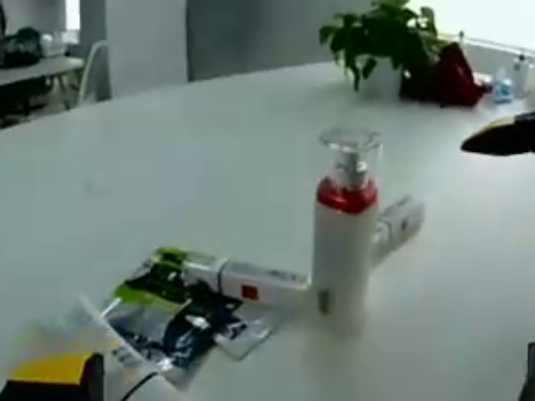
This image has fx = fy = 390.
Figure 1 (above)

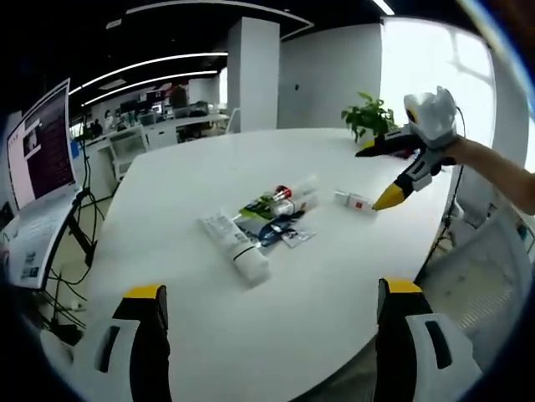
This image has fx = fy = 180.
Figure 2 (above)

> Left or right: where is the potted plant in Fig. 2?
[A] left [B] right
B
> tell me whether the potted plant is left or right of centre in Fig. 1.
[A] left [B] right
B
